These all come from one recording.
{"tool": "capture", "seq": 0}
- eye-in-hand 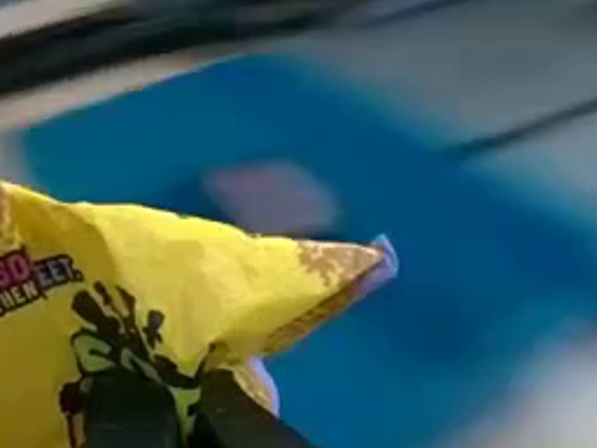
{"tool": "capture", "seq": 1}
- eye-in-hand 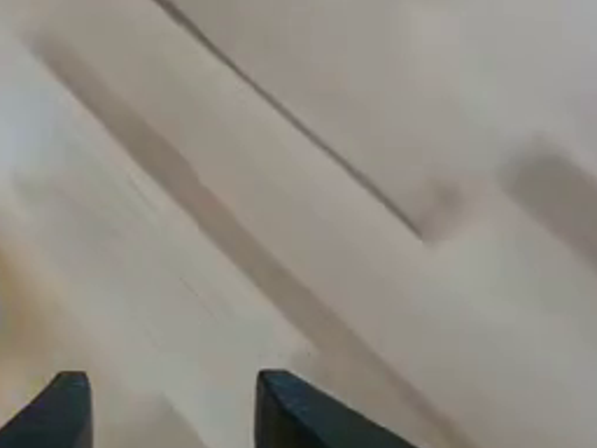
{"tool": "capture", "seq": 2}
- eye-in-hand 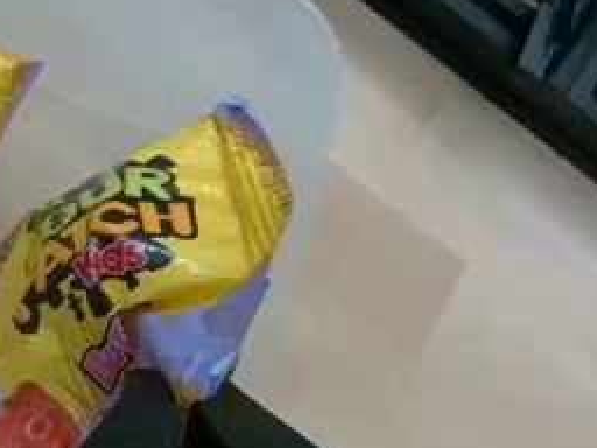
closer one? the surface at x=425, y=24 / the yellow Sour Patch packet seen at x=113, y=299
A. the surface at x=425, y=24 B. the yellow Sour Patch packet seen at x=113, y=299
B.
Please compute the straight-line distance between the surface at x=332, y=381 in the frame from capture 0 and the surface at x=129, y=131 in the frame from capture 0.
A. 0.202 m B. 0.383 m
A.
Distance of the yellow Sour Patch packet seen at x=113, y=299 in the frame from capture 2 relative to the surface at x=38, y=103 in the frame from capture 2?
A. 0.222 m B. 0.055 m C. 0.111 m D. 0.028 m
C.
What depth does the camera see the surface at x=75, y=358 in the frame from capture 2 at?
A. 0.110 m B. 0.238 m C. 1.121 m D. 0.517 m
A.
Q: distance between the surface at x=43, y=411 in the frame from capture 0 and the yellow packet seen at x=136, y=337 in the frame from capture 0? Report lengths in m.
0.019 m
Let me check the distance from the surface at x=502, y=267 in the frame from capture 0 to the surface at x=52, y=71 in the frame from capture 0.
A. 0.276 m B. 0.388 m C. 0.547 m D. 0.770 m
B.
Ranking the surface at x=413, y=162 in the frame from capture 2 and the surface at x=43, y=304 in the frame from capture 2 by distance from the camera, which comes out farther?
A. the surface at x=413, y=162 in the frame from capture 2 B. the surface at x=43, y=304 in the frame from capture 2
A.
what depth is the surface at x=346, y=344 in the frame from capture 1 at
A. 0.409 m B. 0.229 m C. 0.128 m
B.
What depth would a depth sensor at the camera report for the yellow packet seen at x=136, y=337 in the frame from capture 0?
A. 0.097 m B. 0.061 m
A.
